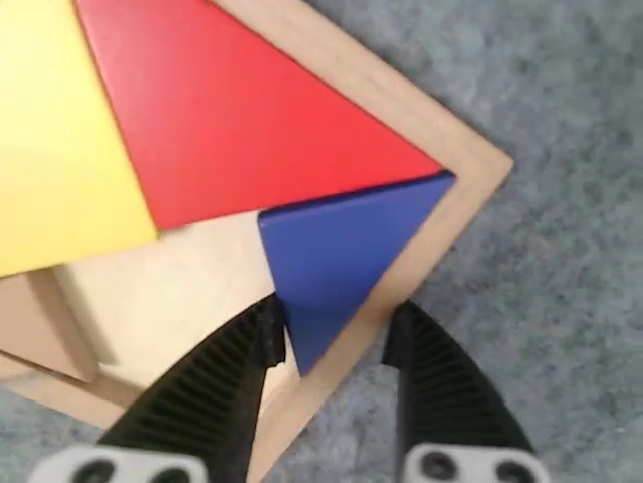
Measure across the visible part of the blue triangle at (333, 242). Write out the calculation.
Real size ~ 3.1 cm
Edges: (286, 206), (379, 277)
Apparent size = sqrt((379 - 286)**2 + (277 - 206)**2) = 117 px
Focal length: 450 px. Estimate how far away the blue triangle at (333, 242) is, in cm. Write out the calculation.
Depth = focal length * real size / apparent size = 450 * 3.1 / 117 = 11.9 cm
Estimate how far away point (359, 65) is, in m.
0.10
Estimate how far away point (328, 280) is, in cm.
12.1
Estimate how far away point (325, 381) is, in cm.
13.4
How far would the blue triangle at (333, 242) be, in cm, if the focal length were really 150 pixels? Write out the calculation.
Depth = focal length * real size / apparent size = 150 * 3.1 / 117 = 4.0 cm
